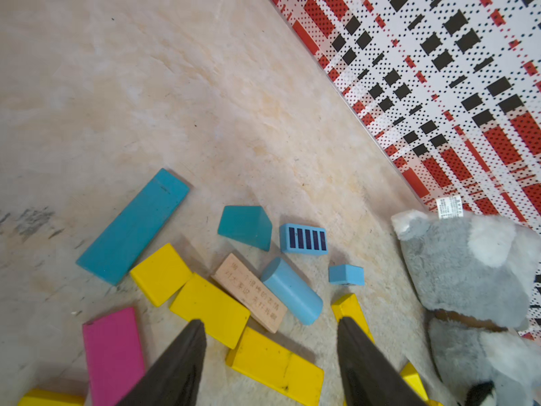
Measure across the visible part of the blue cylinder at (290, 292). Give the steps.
Real span ≈ 2.8 cm
Edge pixels: (282, 301), (304, 280)
Span in pixels = √((304 - 282)² + (301 - 280)²) = 30 px
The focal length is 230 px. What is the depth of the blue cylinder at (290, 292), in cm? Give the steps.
Distance = focal length · real span / span in pixels = 230 · 2.8 / 30 = 21.5 cm
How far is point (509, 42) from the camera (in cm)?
31.0
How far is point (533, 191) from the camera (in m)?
0.386
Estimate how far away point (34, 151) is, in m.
0.170
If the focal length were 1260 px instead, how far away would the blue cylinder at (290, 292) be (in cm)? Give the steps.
Distance = focal length · real span / span in pixels = 1260 · 2.8 / 30 = 117.6 cm
